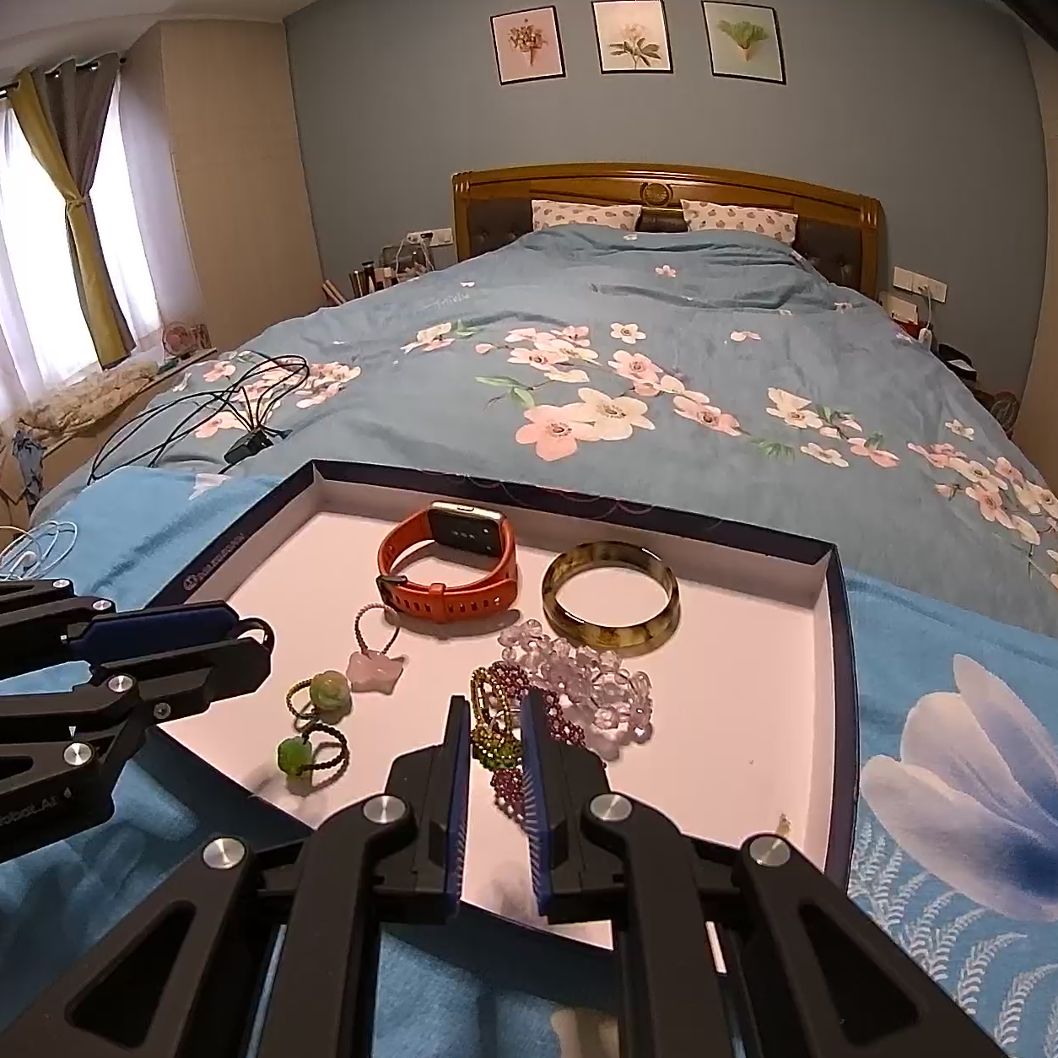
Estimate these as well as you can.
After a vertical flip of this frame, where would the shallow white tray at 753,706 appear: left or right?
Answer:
right
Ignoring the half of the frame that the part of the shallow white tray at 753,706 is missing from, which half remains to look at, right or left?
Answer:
right
